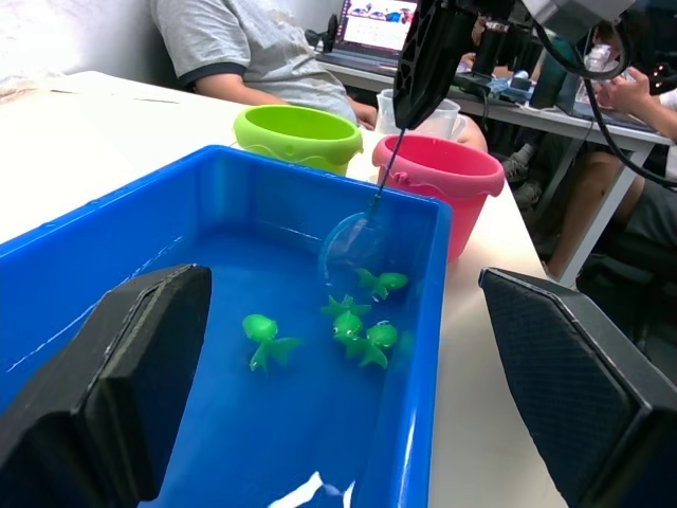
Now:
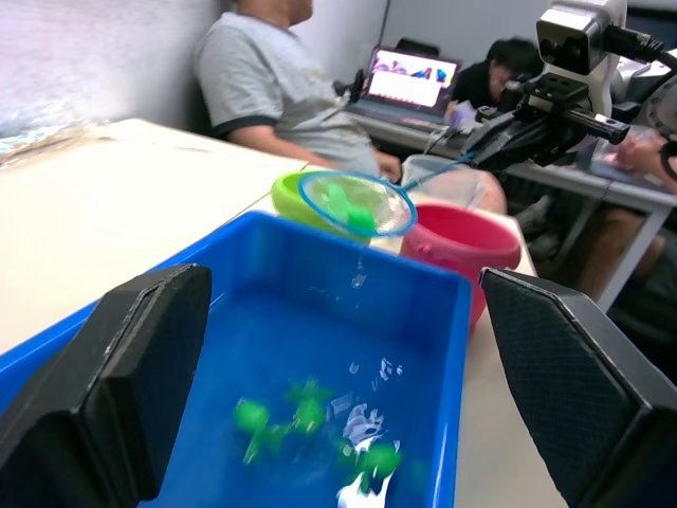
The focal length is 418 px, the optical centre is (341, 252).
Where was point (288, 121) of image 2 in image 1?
[257, 70]
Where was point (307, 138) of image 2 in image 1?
[279, 87]
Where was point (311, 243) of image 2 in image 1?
[278, 177]
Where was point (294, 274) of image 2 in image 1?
[262, 212]
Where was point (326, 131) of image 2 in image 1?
[298, 80]
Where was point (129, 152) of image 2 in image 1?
[85, 105]
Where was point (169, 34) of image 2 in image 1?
out of view
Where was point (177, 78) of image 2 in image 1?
[132, 24]
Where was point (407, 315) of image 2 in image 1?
[384, 248]
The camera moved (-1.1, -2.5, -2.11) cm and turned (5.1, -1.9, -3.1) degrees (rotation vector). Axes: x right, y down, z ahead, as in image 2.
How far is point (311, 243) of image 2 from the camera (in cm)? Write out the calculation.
In image 1: (278, 177)
Lens distortion: small
Without the rotation = (278, 177) rotated by (-5.1, 1.9, 3.1) degrees = (296, 212)
Disparity in y = 212 - 243 = -31 px
Pixels from centre = 212 - 252 = -40 px
Depth = (focal length · move down - pixels from centre · move ahead) / disparity = (418 · (-2.5) - (-40) · (-2.11)) / (-31) = (-1045 - 84.4) / (-31) = -1129.4 / (-31) = 36.4 cm
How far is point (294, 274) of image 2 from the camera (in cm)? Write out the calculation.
In image 1: (262, 212)
Lens distortion: small
Without the rotation = (262, 212) rotated by (-5.1, 1.9, 3.1) degrees = (278, 246)
Disparity in y = 246 - 274 = -28 px
Pixels from centre = 246 - 252 = -6 px
Depth = (focal length · move down - pixels from centre · move ahead) / disparity = (418 · (-2.5) - (-6) · (-2.11)) / (-28) = (-1045 - 12.66) / (-28) = -1057.66 / (-28) = 37.8 cm
